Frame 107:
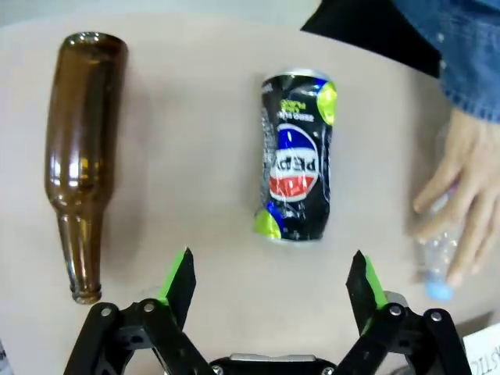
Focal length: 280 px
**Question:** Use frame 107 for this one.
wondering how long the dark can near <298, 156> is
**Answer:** I'd say 0.111 m.

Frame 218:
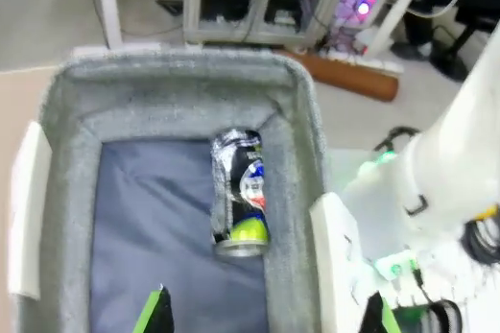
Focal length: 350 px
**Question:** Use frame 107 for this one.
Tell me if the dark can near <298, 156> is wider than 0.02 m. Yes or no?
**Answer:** yes

